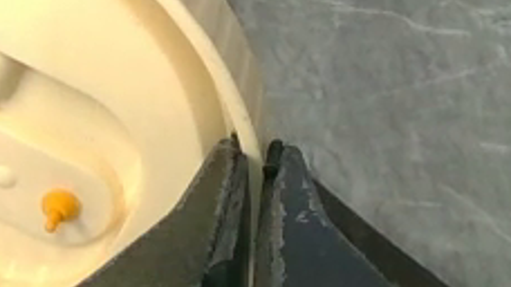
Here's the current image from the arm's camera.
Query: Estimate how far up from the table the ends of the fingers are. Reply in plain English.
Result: To bring its tips level with the table, the hand must descend 39.1cm.
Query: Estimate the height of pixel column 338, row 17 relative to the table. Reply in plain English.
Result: Relative to the table, the height of pixel column 338, row 17 is 0.0cm.
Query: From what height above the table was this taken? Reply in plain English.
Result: The camera is 51.5cm above the table.
